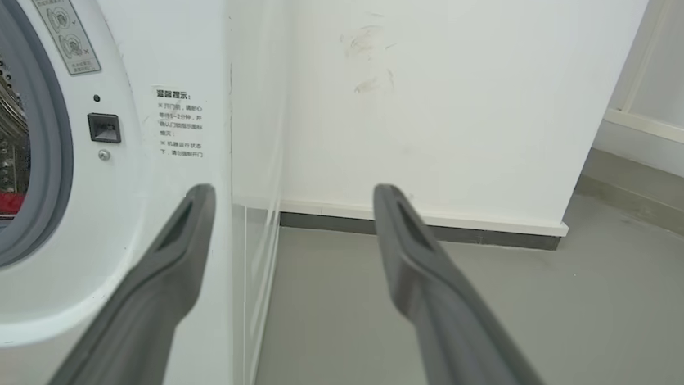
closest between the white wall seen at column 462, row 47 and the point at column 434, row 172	the white wall seen at column 462, row 47
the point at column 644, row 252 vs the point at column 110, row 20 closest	the point at column 110, row 20
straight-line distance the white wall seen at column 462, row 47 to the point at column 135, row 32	735 millimetres
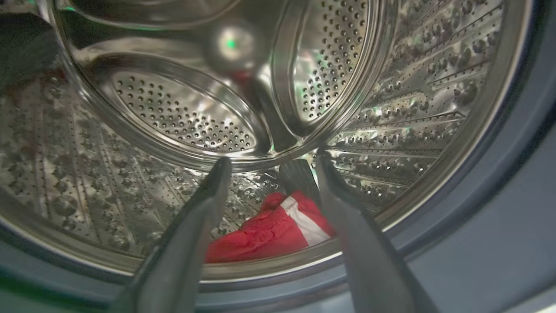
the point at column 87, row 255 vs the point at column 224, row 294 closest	the point at column 87, row 255
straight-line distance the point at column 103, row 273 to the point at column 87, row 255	17 millimetres
